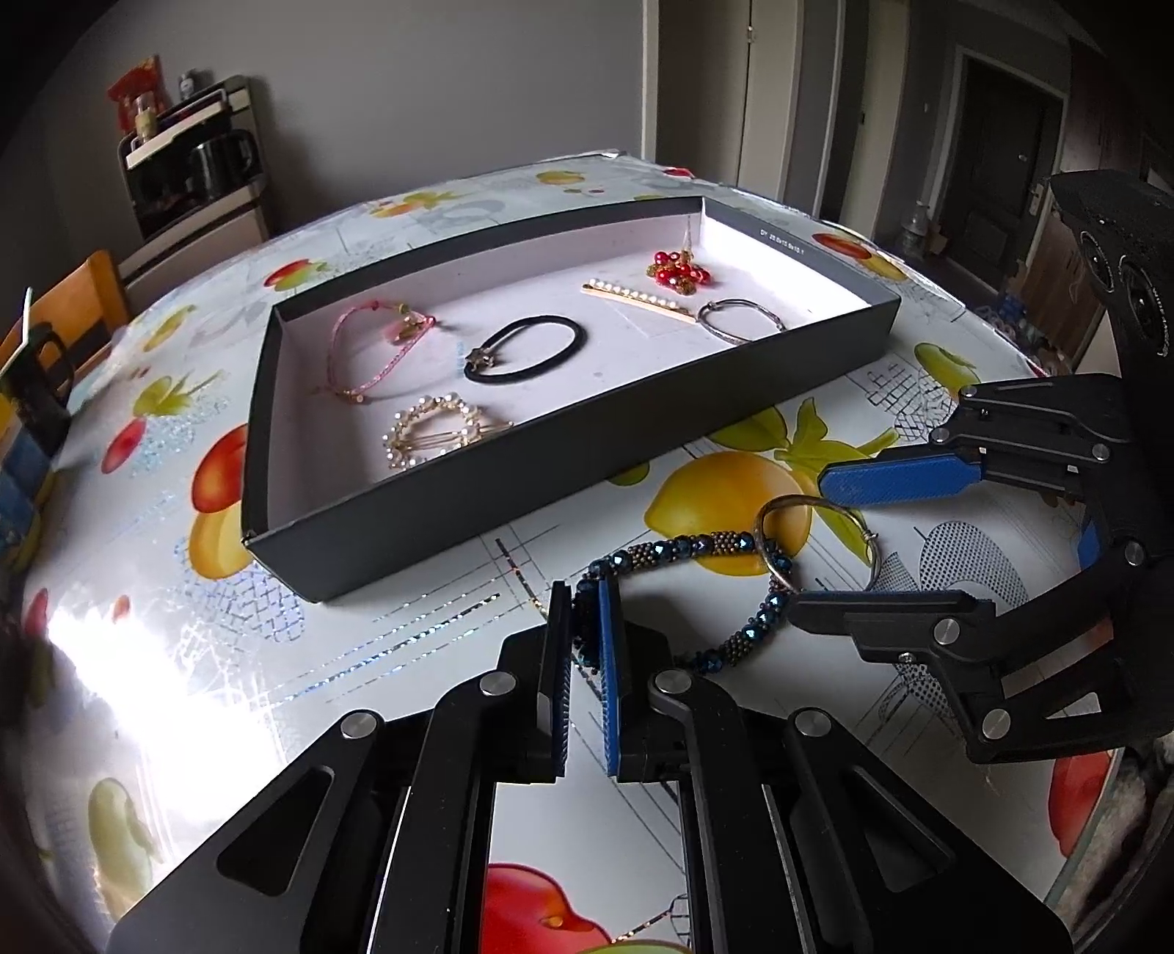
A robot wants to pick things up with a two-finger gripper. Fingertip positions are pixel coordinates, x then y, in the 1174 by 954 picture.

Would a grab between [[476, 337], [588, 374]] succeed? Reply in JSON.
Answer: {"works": true}

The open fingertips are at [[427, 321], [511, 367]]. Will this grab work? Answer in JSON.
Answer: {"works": false, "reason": "blocked"}

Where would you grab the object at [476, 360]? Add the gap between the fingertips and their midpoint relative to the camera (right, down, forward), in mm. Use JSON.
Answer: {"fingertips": [[480, 338], [580, 374]], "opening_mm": 61, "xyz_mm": [-29, -62, 206]}

